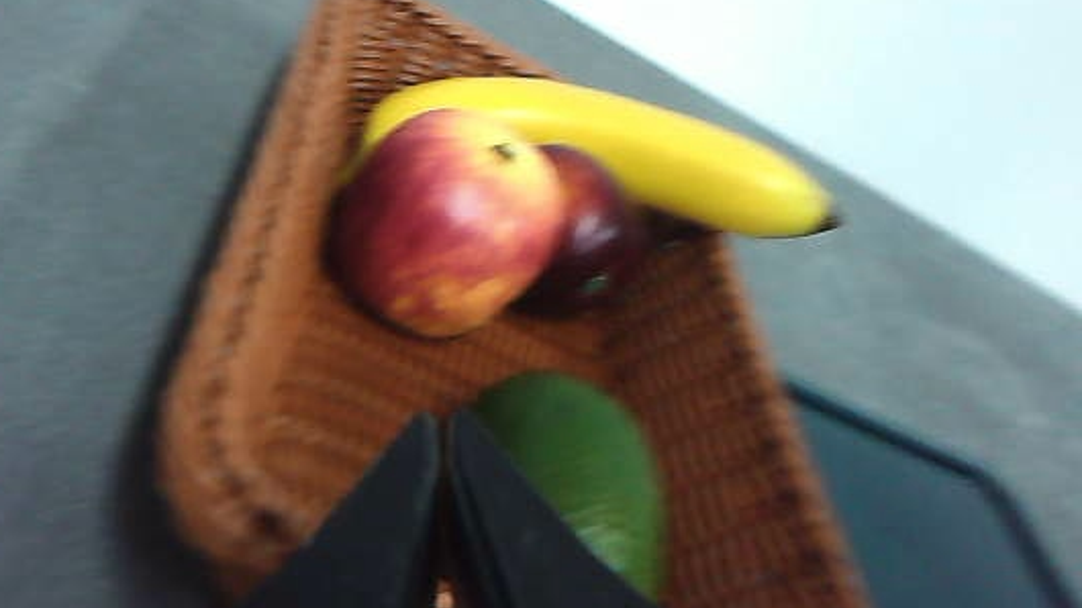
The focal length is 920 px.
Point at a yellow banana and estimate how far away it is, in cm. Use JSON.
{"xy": [633, 152], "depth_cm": 37.7}
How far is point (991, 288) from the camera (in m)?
0.833
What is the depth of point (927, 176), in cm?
85.5
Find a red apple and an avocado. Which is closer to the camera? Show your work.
Red apple: at (446, 223), depth ≈ 28.4 cm
Avocado: at (586, 466), depth ≈ 23.6 cm
Compare the depths: 23.6 < 28.4
Answer: avocado
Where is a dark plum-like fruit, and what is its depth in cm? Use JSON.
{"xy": [597, 237], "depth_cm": 34.5}
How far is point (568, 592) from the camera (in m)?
0.079
